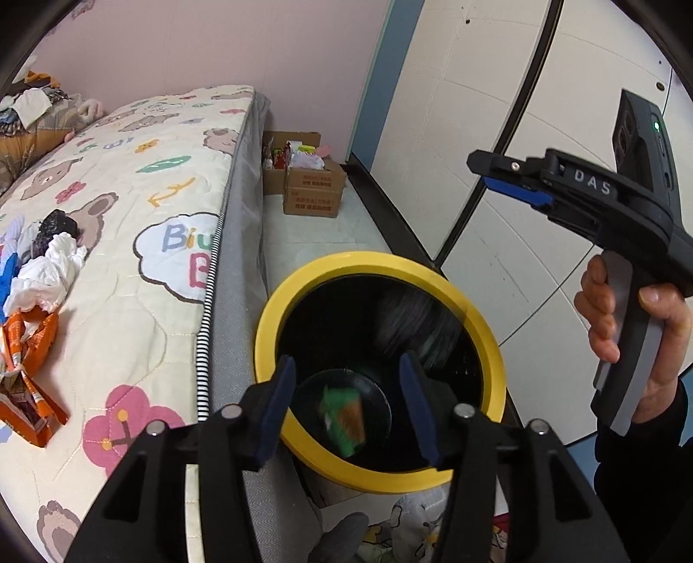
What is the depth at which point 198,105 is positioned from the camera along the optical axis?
0.727 meters

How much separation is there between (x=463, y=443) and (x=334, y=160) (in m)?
1.893

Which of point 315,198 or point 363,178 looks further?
point 363,178

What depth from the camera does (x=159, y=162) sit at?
35.7cm

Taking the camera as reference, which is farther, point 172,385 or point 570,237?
point 570,237

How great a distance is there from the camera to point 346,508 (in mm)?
345

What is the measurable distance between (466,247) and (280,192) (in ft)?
3.410

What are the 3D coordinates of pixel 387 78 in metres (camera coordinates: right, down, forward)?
(0.215, -1.139, 1.046)

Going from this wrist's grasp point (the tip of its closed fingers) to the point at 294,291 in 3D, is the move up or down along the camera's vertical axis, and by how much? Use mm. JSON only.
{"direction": "up", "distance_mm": 38}

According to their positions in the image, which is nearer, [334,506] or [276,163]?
[334,506]

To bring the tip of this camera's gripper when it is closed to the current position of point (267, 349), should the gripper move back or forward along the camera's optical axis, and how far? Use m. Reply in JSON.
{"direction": "forward", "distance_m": 0.092}

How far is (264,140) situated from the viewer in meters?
1.343

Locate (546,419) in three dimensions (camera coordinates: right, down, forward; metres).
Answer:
(0.554, 0.344, 0.523)

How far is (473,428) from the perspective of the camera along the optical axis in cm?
6.6

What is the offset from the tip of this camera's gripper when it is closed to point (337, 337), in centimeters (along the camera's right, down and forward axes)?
(-1.3, 2.4, 23.8)

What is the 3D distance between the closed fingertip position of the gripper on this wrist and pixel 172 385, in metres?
0.134

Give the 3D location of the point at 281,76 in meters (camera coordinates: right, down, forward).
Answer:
(-0.377, -1.258, 1.113)

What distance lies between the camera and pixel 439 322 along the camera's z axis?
34.6 centimetres

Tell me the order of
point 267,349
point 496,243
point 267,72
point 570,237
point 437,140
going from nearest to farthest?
point 267,349, point 570,237, point 496,243, point 437,140, point 267,72

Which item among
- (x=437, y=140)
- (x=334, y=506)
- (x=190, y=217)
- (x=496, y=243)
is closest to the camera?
(x=190, y=217)

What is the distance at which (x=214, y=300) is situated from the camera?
23.4 cm

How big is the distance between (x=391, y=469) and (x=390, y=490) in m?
0.038

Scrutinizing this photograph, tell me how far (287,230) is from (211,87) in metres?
0.997

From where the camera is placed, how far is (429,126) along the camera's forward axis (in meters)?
0.863

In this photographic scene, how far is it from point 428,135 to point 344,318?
0.905 m

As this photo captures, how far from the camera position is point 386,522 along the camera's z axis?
0.318 m

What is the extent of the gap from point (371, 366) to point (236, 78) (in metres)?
1.629
